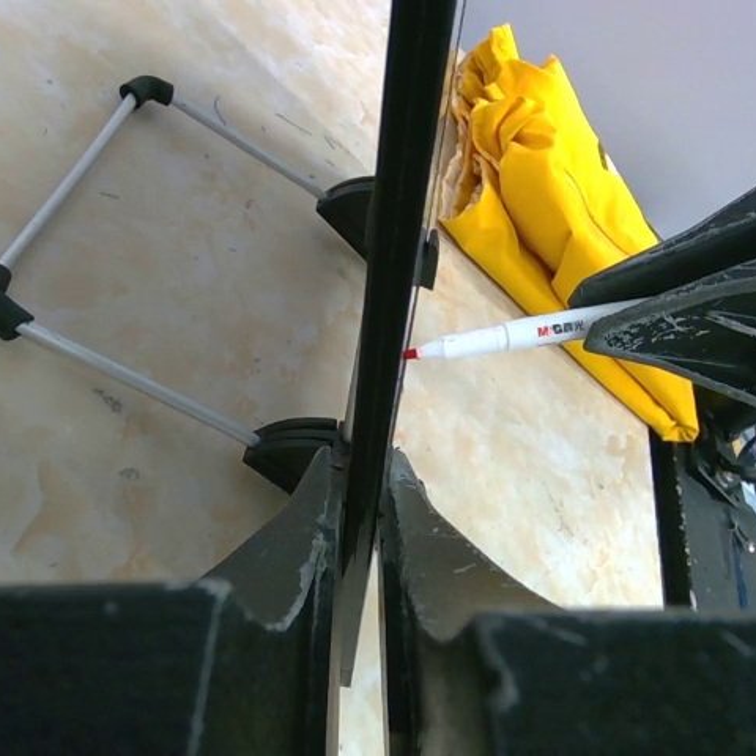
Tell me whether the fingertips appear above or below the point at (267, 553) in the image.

Above.

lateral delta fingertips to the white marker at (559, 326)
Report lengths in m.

0.063 meters right.

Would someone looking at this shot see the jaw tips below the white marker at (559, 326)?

Yes.

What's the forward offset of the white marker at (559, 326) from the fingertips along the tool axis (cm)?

7.1 centimeters.

